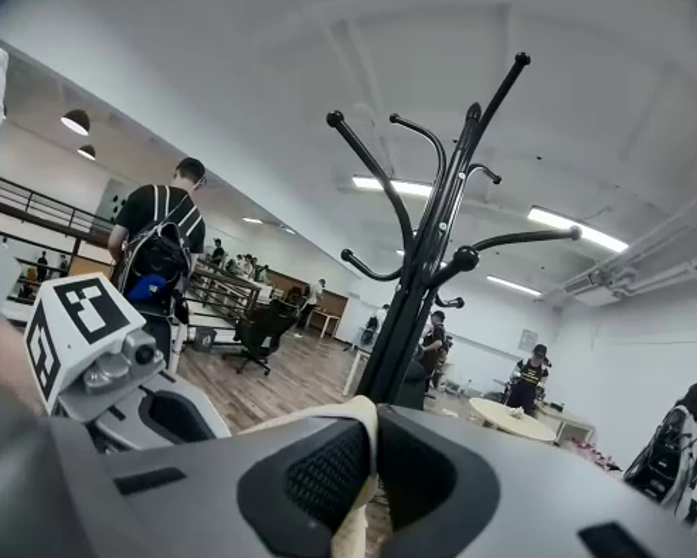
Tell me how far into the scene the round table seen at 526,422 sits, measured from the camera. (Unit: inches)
~56.6 inches

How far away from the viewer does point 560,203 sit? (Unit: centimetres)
~205.7 centimetres

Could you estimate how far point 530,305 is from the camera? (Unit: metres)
~4.218 metres

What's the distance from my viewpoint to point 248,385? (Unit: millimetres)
~2224 millimetres

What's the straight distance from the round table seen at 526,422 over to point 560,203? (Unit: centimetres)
~281.7 centimetres

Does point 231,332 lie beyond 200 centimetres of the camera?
yes

